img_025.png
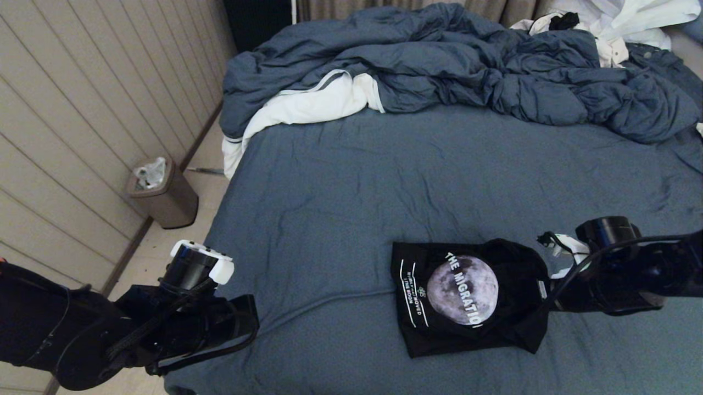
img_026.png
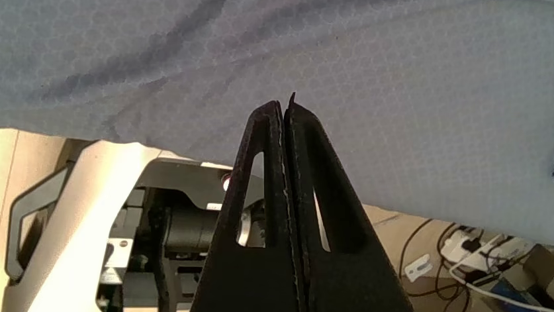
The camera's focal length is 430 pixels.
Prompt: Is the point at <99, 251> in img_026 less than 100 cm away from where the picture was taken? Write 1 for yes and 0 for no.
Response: 1

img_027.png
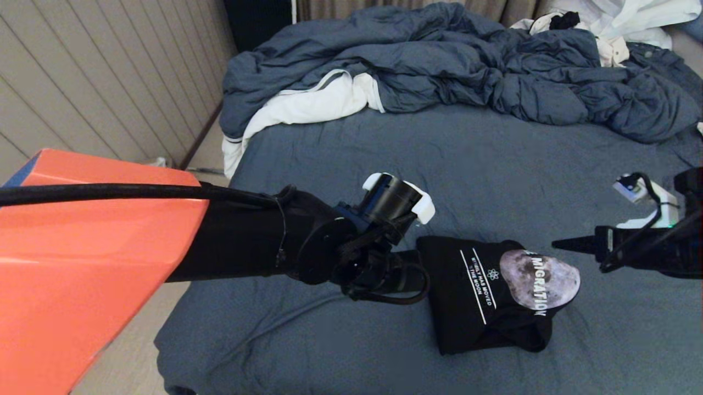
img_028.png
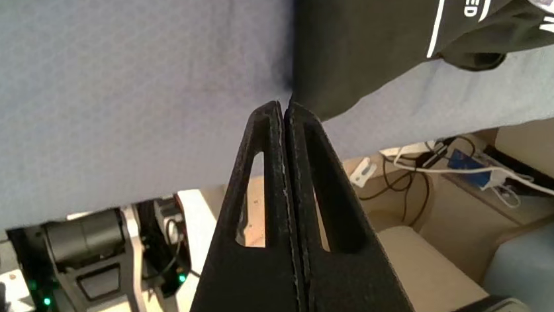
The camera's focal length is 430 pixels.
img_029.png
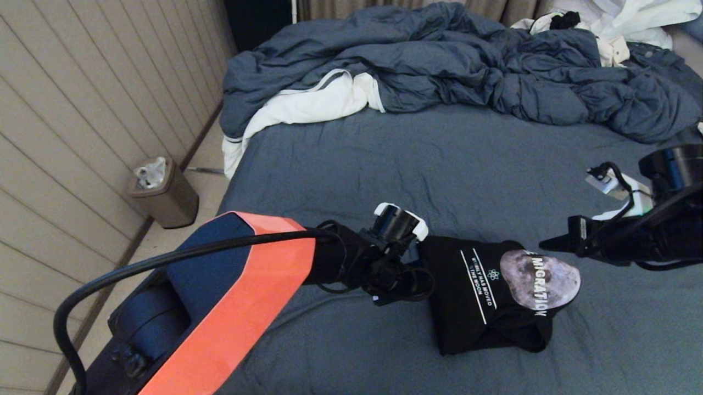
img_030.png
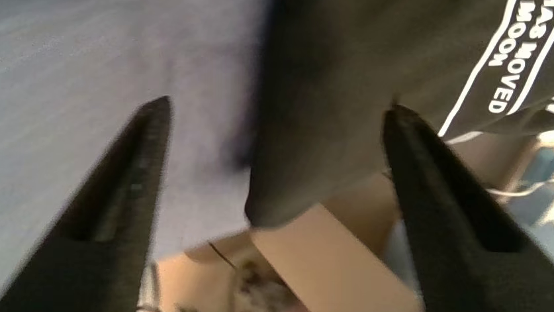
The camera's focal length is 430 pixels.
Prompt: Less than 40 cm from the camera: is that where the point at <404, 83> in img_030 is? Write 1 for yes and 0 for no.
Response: 1

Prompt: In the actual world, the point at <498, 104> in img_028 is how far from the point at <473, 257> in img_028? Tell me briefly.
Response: About 97.4 cm, straight-line.

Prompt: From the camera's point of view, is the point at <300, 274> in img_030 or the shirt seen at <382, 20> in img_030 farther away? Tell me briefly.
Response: That would be the point at <300, 274> in img_030.

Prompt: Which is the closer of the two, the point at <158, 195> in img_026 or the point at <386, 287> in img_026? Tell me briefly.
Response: That's the point at <386, 287> in img_026.

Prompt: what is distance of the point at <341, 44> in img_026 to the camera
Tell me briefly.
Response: Somewhere near 21.7 cm.

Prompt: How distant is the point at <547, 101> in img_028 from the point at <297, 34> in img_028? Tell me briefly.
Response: It's about 39.2 cm.

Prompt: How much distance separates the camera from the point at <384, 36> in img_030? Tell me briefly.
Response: The depth is 15.3 cm.

